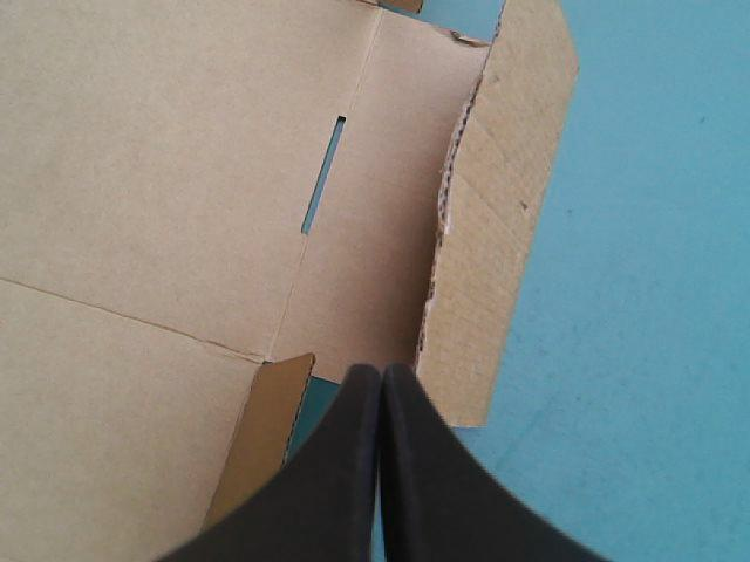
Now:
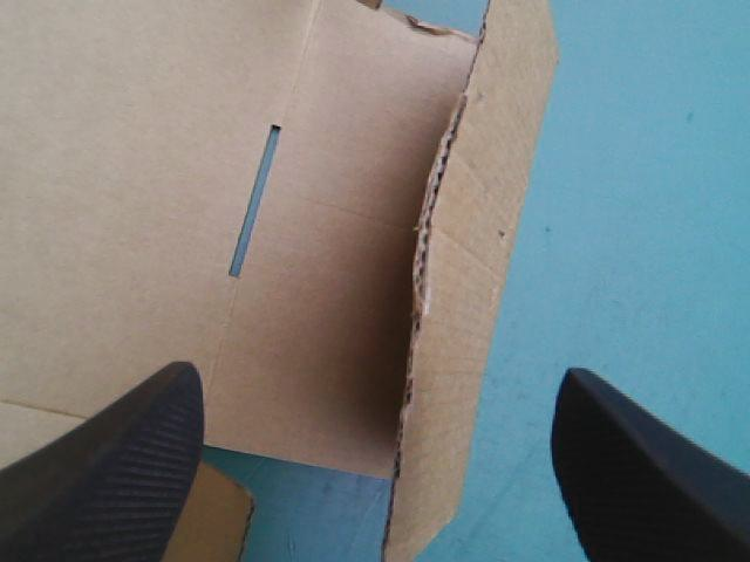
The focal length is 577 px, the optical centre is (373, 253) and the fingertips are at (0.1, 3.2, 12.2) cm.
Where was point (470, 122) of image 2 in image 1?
[487, 97]
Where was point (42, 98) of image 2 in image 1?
[167, 91]
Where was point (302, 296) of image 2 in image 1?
[358, 252]
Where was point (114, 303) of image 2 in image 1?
[213, 248]
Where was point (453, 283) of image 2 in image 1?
[473, 225]
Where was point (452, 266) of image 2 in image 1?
[473, 211]
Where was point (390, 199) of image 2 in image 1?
[433, 179]
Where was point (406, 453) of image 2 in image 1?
[428, 336]
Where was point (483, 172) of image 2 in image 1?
[502, 143]
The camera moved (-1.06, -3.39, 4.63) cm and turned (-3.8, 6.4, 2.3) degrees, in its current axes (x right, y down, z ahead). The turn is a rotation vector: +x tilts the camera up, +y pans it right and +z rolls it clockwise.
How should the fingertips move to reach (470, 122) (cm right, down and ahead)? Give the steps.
Match in image 1: (487, 97)
Lens distortion: small
With the camera's turn undone = (487, 97) rotated by (3.8, -6.4, -2.3) degrees = (416, 55)
Disparity in y = 55 - 122 = -67 px
Pixels from centre = 55 - 253 = -198 px
Depth = (focal length * move down - pixels from centre * move ahead) / disparity = (577 * (-3.39) - (-198) * 4.63) / (-67) = (-1956.03 - (-916.74)) / (-67) = -1039.29 / (-67) = 15.5 cm
Right of the camera = (x - centre x) * depth / focal length = (470 - 373) * 15.5 / 577 = 2.6 cm
Down from the camera = (y - centre y) * depth / focal length = (122 - 253) * 15.5 / 577 = -3.5 cm
Offset = (right, down, depth) - fingertips = (2.6, -3.5, 15.5) - (0.1, 3.2, 12.2) = (2.5, -6.7, 3.3) cm
Between the fingers? no
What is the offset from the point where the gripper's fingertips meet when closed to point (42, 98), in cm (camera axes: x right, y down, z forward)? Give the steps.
Match in image 1: (167, 91)
Lens distortion: small
With the camera's turn undone = (167, 91) rotated by (3.8, -6.4, -2.3) degrees = (78, 50)
Disparity in y = 50 - 98 = -48 px
Pixels from centre = 50 - 253 = -203 px
Depth = (focal length * move down - pixels from centre * move ahead) / disparity = (577 * (-3.39) - (-203) * 4.63) / (-48) = (-1956.03 - (-939.89)) / (-48) = -1016.14 / (-48) = 21.2 cm
Right of the camera ≈ -12.0 cm
Down from the camera ≈ -5.6 cm
Offset = (right, down, depth) - fingertips = (-12.0, -5.6, 21.2) - (0.1, 3.2, 12.2) = (-12.1, -8.8, 9.0) cm
Between the fingers? no
